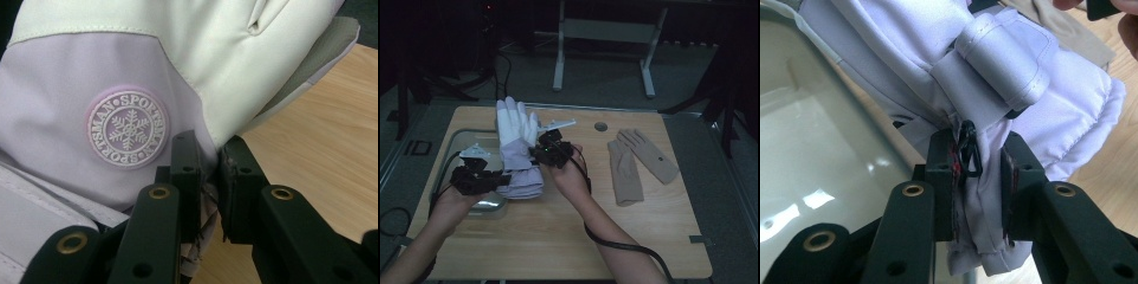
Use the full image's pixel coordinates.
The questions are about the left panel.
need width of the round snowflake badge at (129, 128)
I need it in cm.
Roughly 2.7 centimeters.
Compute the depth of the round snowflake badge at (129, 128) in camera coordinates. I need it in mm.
Roughly 90 millimeters.
